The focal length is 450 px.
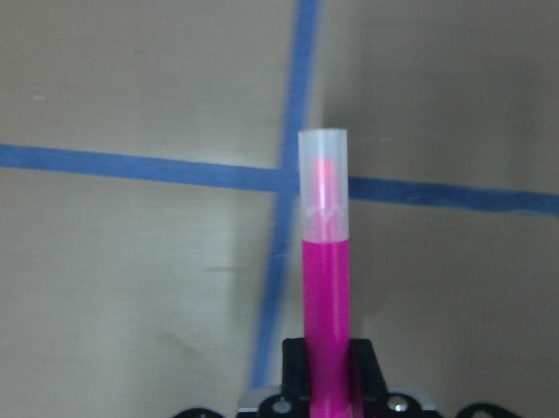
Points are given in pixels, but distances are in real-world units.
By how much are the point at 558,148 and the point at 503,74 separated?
4.1 cm

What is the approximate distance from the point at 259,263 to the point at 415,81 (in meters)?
0.107

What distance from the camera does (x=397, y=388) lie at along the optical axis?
19.6 cm

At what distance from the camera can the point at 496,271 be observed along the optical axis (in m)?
0.201

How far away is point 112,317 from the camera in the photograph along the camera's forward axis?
21.0cm

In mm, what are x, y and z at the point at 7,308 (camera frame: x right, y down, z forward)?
(-126, 46, 212)

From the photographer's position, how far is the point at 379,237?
20.2 cm

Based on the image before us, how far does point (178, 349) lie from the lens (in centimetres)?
21.0

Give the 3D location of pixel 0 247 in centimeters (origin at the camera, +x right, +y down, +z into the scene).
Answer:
(-12.8, 1.7, 21.1)

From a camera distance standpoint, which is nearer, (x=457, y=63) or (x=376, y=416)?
(x=376, y=416)

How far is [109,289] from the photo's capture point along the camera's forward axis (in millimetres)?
210

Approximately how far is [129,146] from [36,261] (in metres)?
0.068

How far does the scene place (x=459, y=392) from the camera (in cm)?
20.5

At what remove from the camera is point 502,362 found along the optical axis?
203 mm

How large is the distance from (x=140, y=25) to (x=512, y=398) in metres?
0.237

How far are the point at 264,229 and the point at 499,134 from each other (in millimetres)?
112

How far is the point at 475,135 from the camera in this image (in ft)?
0.647

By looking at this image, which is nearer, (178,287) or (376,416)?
(376,416)

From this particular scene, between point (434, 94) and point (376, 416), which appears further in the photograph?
point (434, 94)

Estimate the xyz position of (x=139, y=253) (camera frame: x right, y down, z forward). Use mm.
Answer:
(-64, 20, 208)

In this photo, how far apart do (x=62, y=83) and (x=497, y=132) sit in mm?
194
